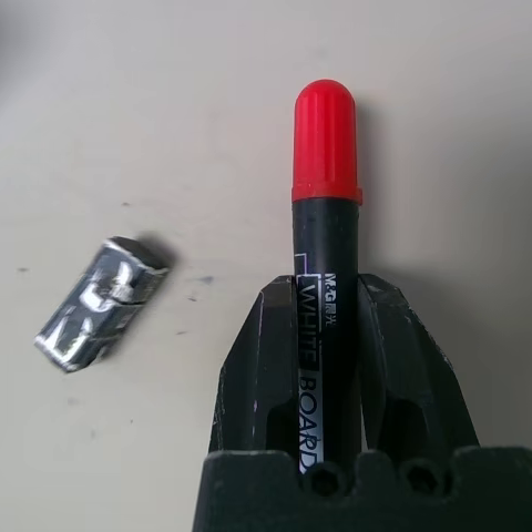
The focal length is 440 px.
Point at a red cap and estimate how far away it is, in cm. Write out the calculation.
Position in the image: (326, 137)
Opposite edges: (294, 141), (356, 141)
Size in the image = 356 - 294 = 62 px
Real size ~ 1.7 cm
Depth = focal length * real size / size in the image = 440 * 1.7 / 62 = 12.1 cm
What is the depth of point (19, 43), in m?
0.155
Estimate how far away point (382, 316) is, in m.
0.099
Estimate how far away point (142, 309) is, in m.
0.142
